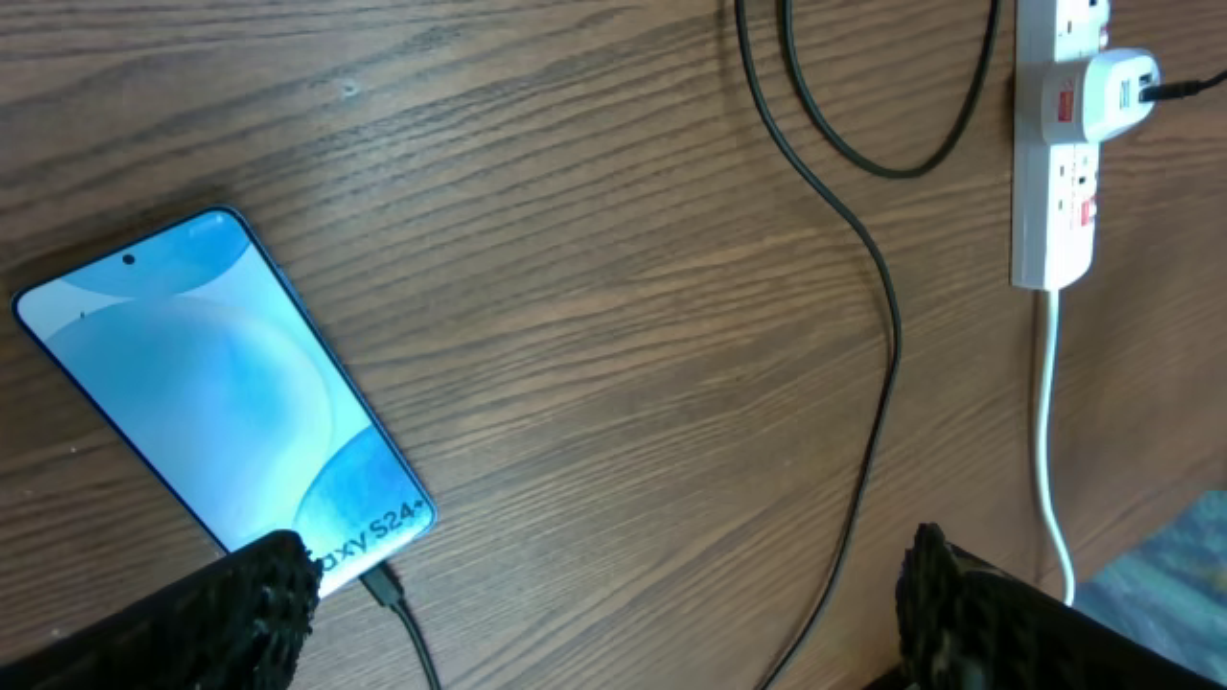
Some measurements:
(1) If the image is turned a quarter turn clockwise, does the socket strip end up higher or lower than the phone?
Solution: lower
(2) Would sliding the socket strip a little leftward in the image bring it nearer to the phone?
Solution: yes
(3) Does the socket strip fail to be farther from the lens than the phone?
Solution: no
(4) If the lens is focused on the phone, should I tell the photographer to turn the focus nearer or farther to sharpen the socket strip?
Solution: farther
